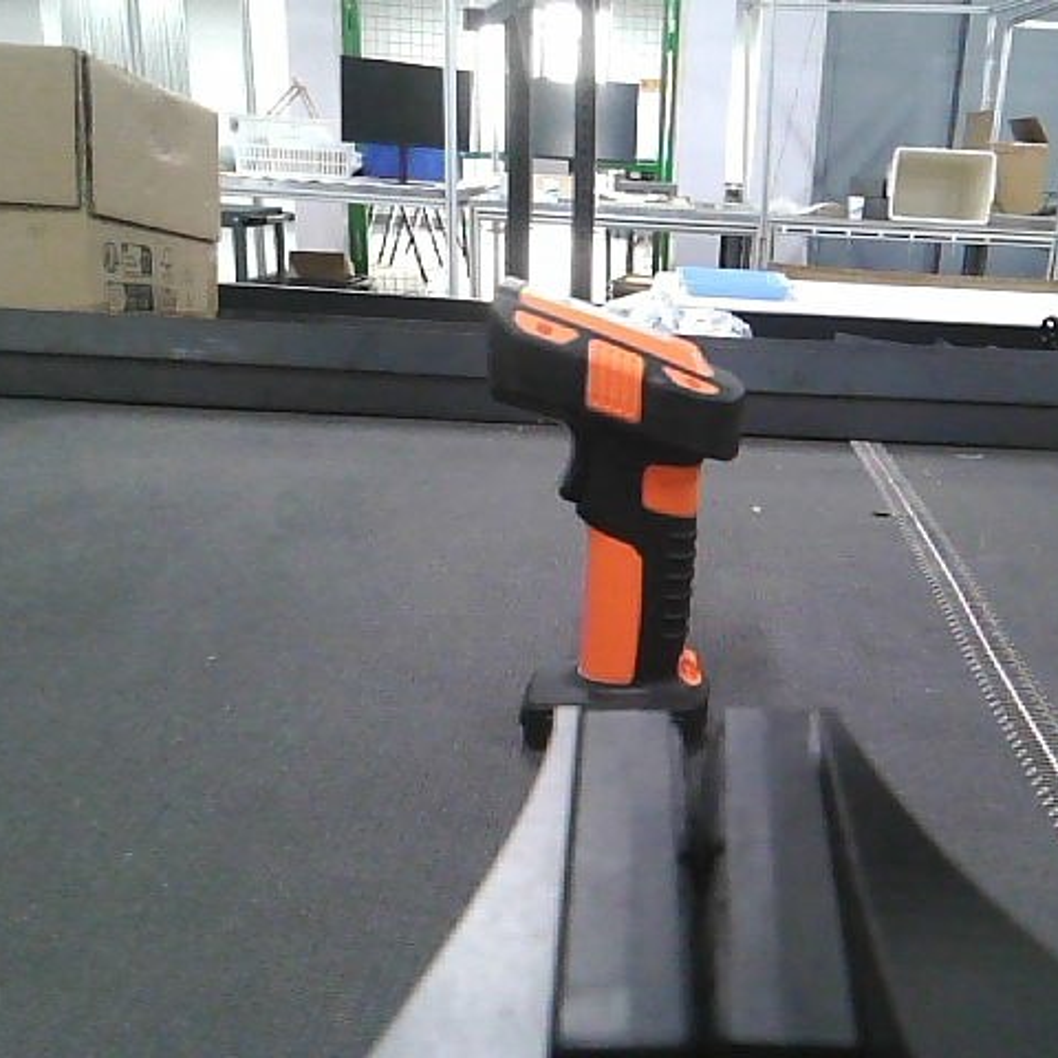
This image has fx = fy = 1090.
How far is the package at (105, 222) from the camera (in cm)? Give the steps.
True size ≈ 20.9 cm
Endpoints: (105, 65), (105, 309)
Size in pixels = 309 − 65 = 244 px
Depth = focal length × true size / size in pixels = 1090 × 20.9 / 244 = 93.4 cm
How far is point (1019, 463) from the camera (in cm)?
94.3
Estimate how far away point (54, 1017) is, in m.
0.304
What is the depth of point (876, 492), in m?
0.838
